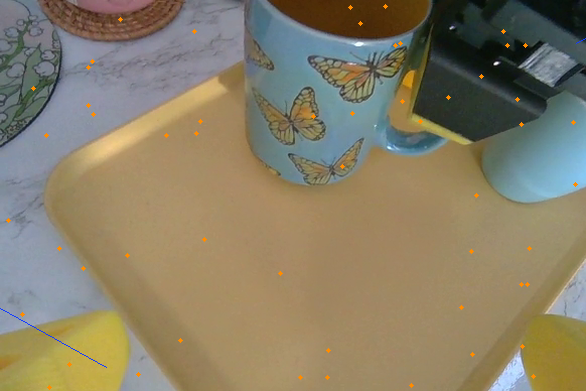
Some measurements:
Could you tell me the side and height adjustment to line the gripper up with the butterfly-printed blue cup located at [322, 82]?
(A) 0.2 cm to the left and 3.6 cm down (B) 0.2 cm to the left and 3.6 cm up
B

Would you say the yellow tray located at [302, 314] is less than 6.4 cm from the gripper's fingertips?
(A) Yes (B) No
B

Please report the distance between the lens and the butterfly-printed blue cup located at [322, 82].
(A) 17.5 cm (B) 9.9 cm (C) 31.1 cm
A

